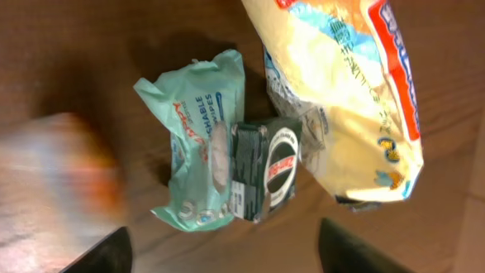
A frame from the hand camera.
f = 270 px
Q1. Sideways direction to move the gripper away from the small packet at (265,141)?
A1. Left.

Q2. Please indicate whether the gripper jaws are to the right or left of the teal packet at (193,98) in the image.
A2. Right.

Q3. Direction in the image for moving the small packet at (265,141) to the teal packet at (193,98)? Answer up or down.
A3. Up.

